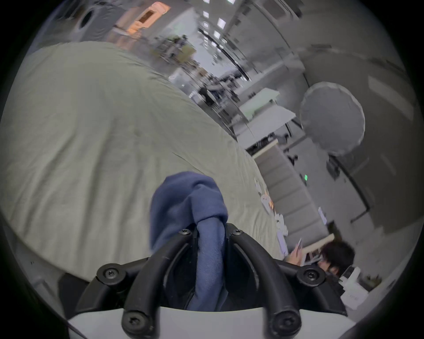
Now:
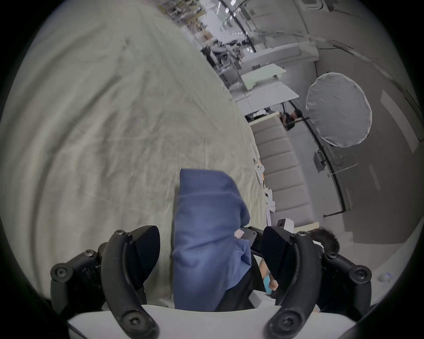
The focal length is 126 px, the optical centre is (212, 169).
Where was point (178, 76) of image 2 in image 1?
[179, 150]
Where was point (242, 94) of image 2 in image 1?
[244, 125]
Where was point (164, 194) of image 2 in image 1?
hidden
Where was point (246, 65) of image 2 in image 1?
[241, 96]
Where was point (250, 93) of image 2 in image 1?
[251, 123]
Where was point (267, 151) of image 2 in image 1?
[273, 179]
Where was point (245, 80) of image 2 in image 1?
[243, 111]
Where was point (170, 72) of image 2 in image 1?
[173, 150]
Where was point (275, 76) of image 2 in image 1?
[271, 101]
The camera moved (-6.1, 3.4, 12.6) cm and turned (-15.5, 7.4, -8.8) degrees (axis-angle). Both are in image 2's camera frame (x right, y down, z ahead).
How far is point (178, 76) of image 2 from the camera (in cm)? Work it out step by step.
Same point in image 1: (179, 150)
Lens distortion: too large to triangulate
Depth ≈ 24.5 cm
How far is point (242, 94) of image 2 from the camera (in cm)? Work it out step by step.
Same point in image 1: (244, 125)
Lens distortion: too large to triangulate
Depth ≈ 343.4 cm
